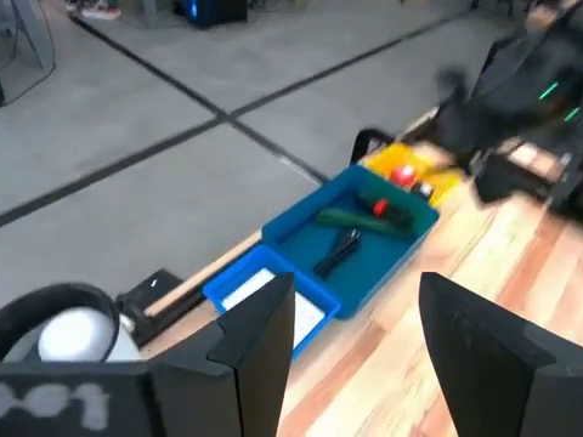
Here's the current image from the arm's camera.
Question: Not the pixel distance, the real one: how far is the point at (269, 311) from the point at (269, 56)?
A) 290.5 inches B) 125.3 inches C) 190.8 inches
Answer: B) 125.3 inches

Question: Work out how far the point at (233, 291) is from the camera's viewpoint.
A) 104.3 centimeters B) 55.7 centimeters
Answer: B) 55.7 centimeters

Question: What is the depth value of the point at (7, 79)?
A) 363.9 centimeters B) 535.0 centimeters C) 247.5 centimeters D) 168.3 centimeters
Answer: C) 247.5 centimeters

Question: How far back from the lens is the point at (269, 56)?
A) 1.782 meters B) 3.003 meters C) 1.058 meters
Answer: B) 3.003 meters

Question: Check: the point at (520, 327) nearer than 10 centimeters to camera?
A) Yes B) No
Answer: A) Yes

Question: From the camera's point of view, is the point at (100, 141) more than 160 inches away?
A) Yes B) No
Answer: B) No

